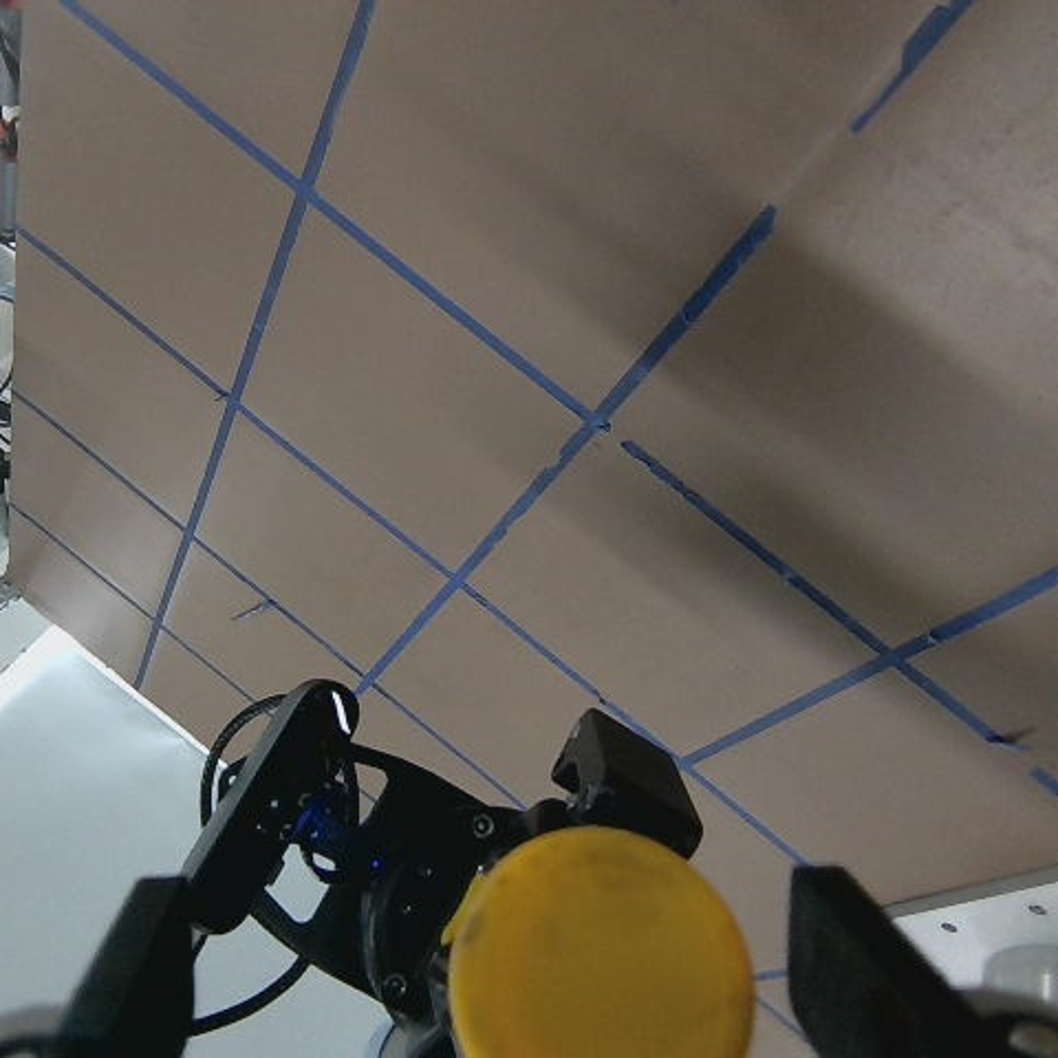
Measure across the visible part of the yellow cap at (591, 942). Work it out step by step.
Real size ≈ 3.8 cm
Edges: (455, 942), (741, 942)
Size in the image = 741 - 455 = 286 px
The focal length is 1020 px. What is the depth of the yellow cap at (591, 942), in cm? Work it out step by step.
Depth = focal length * real size / size in the image = 1020 * 3.8 / 286 = 13.6 cm
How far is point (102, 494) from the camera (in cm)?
109.9
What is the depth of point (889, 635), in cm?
63.1
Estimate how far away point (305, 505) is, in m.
0.896
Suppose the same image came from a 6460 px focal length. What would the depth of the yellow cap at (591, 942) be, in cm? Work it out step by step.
Depth = focal length * real size / size in the image = 6460 * 3.8 / 286 = 85.8 cm
